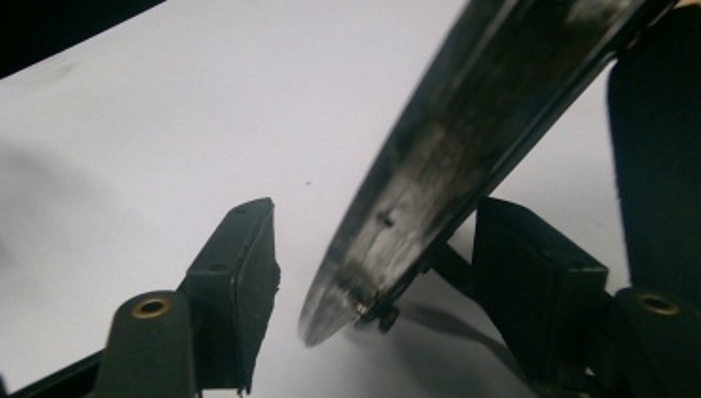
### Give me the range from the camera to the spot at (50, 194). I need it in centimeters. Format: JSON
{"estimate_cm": 22.8}

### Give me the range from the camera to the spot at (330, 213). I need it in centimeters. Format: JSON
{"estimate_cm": 19.7}

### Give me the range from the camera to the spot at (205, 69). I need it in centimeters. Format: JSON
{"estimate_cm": 30.9}

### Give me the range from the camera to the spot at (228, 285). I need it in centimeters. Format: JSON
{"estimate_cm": 6.9}

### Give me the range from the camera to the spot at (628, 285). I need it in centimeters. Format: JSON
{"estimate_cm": 15.7}

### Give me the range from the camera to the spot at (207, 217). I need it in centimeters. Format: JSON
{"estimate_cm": 20.4}

